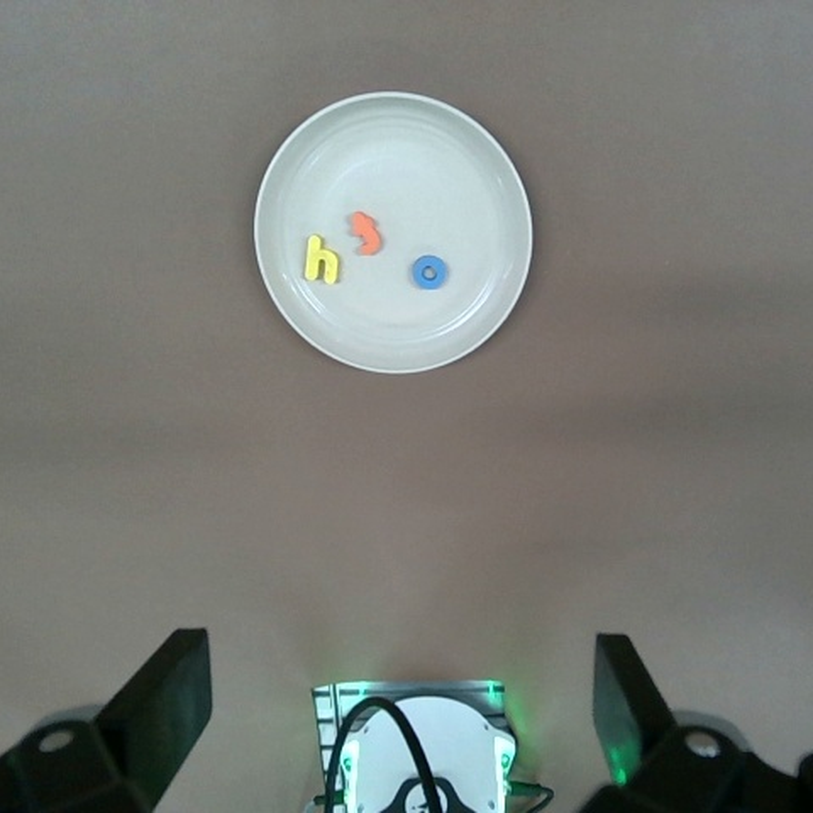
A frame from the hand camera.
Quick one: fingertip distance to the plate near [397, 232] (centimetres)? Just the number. 37.5
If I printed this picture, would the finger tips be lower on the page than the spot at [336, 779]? no
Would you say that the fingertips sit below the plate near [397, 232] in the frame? yes
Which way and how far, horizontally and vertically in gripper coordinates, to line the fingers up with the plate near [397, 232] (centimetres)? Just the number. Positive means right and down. -2.6, -15.2
